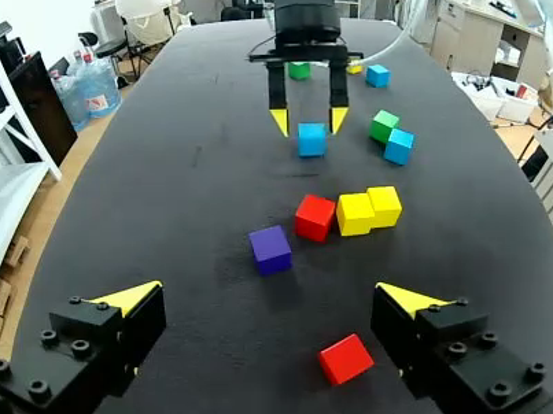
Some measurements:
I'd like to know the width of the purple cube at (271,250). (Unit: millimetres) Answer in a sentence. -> The purple cube at (271,250) is approximately 32 mm in width.
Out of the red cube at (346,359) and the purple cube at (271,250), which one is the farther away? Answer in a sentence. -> Depth comparison of the red cube at (346,359) and the purple cube at (271,250): the farther is the purple cube.
